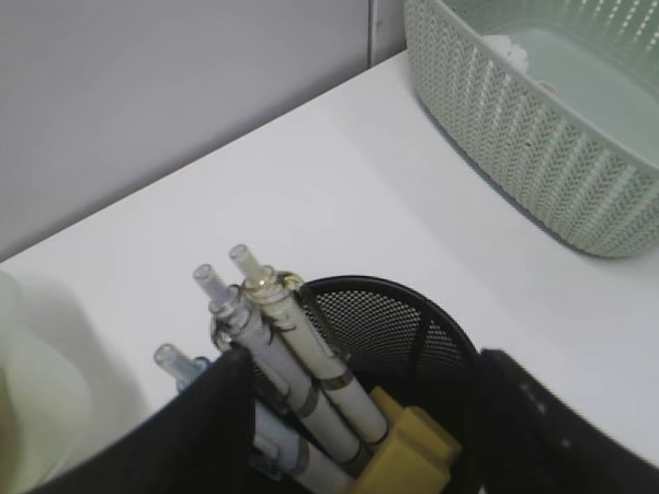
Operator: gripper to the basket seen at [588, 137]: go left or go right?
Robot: Right, I think.
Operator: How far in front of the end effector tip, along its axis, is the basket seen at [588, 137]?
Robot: Approximately 12.2cm.
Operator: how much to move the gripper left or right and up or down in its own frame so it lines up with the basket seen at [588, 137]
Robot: The gripper should go 9.3cm to the right and 3.5cm up.
